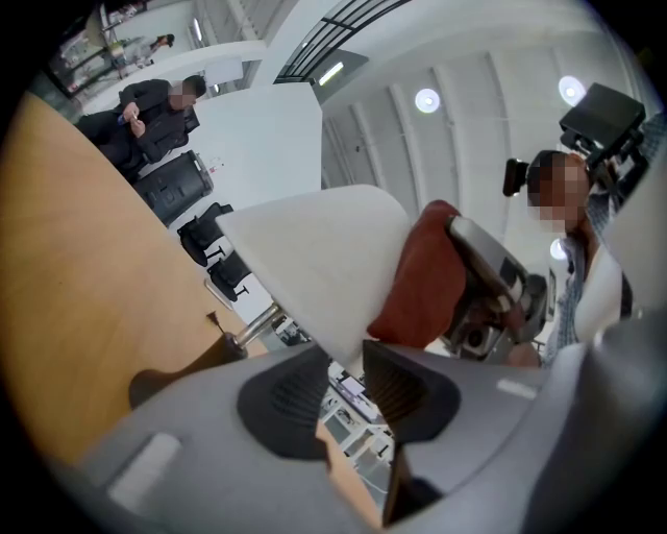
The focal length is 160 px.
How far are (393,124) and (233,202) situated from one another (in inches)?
171.41

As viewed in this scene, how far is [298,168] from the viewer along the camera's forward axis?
8.137 ft

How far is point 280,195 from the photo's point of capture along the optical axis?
2.428 meters

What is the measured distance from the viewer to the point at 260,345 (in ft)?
1.788

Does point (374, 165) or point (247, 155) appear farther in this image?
point (374, 165)

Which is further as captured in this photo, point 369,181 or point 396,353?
point 369,181

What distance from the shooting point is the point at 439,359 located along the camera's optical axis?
0.220 feet

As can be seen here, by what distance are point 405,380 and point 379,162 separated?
17.541 ft

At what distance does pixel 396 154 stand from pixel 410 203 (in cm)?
152.5

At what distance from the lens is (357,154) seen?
4.409 meters

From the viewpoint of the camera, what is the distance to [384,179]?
447.8 cm

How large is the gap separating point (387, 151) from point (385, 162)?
31.6cm

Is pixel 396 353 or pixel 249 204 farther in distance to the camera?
pixel 249 204

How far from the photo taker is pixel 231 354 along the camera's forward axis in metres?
0.126

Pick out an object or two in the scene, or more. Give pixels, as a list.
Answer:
- shade (312,250)

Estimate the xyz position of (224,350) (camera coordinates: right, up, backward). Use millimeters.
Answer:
(-115, -86, -125)

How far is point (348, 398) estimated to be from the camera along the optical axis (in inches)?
43.03

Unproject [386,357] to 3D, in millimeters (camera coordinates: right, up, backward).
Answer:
(28, -55, -84)
